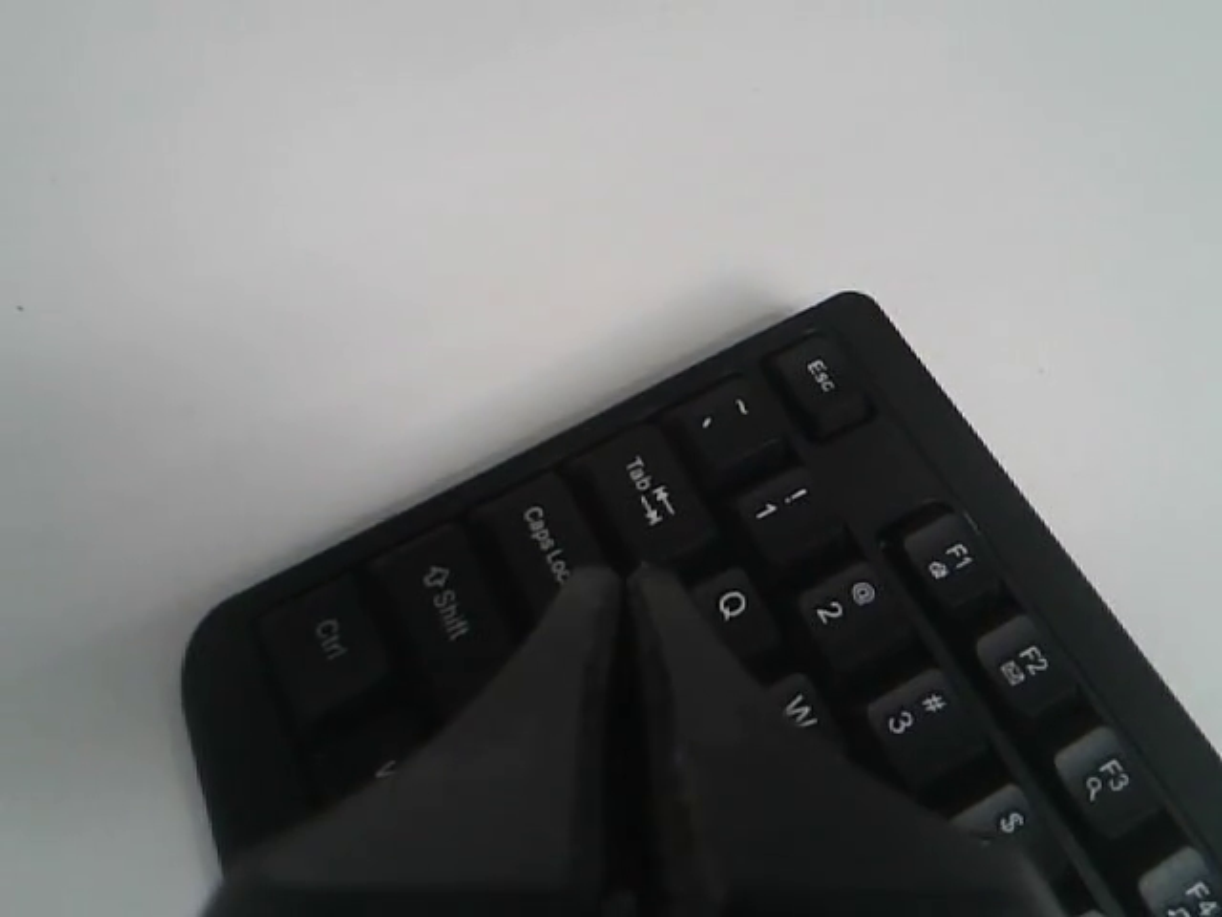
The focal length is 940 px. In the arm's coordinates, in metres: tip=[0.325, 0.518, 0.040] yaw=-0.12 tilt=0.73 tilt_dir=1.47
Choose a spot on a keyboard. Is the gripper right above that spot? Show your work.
Keyboard: at (842, 530)
Going straight down, the gripper lands at: (615, 714)
Error right in the image ≈ 0.037 m
Error up in the image ≈ 0.029 m
Image right, in the arm's axes = (cos(yaw), sin(yaw)) = (cos(-0.12), sin(-0.12)) = (0.993, -0.120)
Image up, in the arm's axes = (-sin(yaw), cos(yaw)) = (0.120, 0.993)
Move = error right × image right + error up × image up = 0.037 × (0.993, -0.120) + 0.029 × (0.120, 0.993) = (0.040, 0.024) m
Goal = tip + move = (0.325, 0.518) + (0.040, 0.024) = (0.365, 0.542) m
Distance to move = √(0.040² + 0.024²) = 0.047 m
Lined up (within 0.02 m)? 0.047 ≥ 0.02, so no
